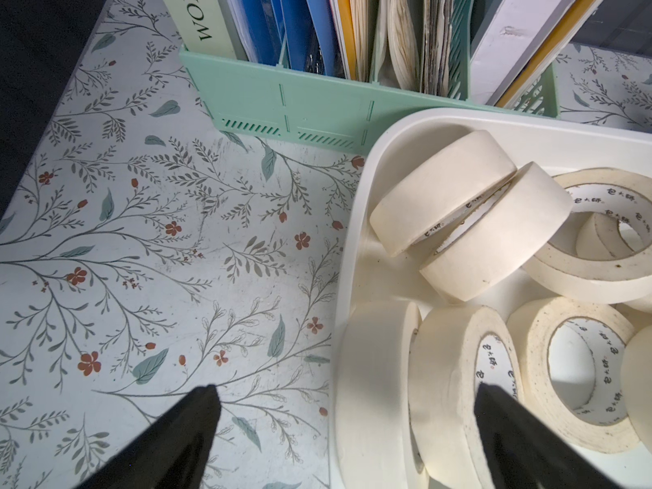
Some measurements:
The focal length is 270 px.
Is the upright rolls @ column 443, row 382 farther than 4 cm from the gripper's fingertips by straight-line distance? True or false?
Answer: True.
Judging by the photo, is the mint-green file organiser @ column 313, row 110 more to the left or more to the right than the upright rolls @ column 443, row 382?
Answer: Left.
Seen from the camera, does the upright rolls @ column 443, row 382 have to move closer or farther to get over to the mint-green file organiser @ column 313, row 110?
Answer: Farther.
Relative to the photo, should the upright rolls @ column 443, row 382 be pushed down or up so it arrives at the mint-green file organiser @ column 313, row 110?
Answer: Up.
